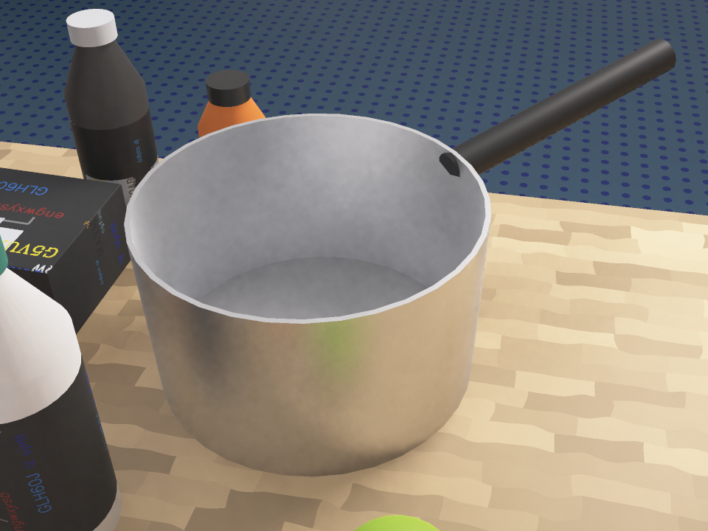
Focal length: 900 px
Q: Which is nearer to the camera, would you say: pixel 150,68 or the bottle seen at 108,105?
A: Looking at pixel 150,68 and the bottle seen at 108,105, the camera sits closer to the bottle seen at 108,105.
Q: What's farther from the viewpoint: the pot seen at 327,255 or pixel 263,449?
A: Measured from the camera, the farther of the pot seen at 327,255 and pixel 263,449 is the pot seen at 327,255.
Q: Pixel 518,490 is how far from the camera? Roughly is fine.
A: The z-distance from the camera to pixel 518,490 is 48 centimeters.
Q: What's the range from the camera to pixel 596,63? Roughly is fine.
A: The distance from the camera to pixel 596,63 is 225 centimeters.
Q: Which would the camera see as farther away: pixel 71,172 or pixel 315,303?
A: Of pixel 71,172 and pixel 315,303, the camera is farther from pixel 71,172.
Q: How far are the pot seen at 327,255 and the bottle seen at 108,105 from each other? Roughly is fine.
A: The 3D distance between the pot seen at 327,255 and the bottle seen at 108,105 comes to 18 centimeters.
